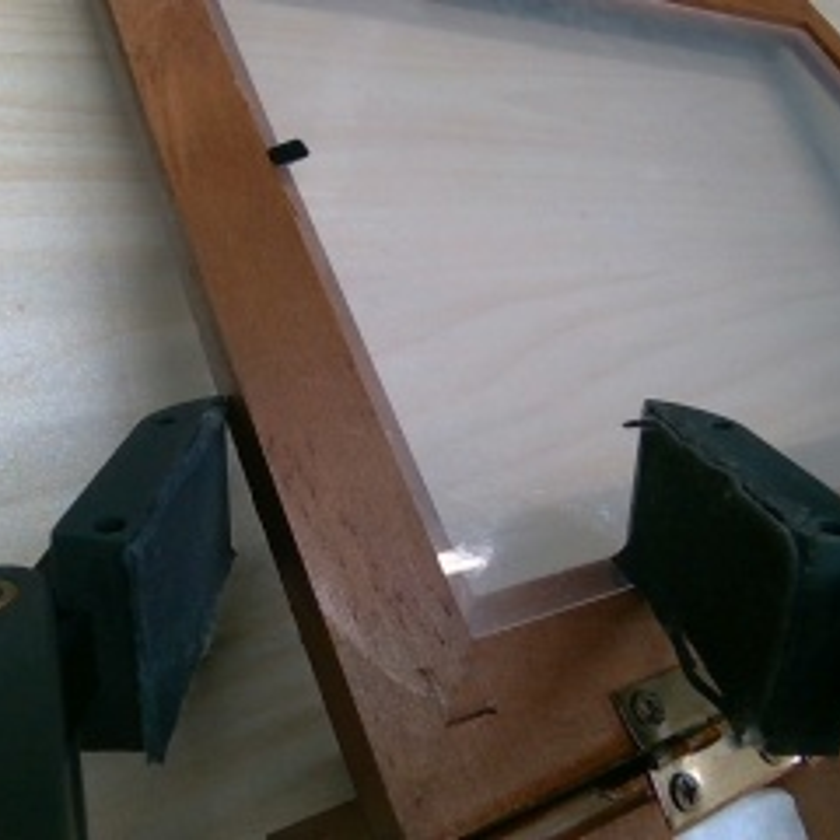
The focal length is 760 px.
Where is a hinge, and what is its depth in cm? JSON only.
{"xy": [708, 768], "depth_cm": 9.1}
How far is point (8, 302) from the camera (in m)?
0.126
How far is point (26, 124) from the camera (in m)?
0.139
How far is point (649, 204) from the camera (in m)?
0.213
